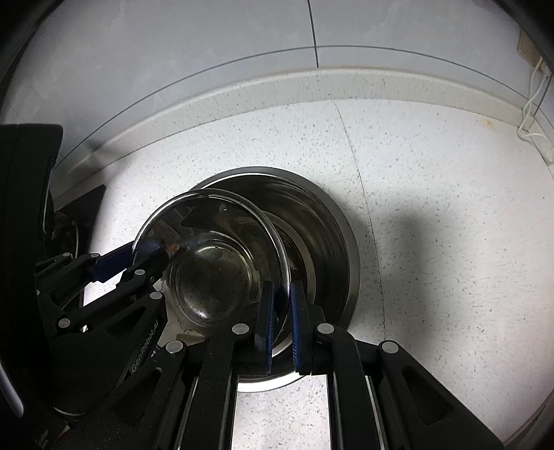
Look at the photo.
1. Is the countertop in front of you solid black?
No, the countertop is white with small speckles.
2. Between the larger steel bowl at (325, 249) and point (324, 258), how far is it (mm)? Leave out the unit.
7
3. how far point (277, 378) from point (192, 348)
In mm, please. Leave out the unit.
87
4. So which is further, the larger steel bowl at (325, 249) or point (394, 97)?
point (394, 97)
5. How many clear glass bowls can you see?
I can see one clear glass bowl.
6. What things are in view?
I can see a glass bowl, shiny metal bowls, a speckled white countertop, a pale cable and my black gripper.
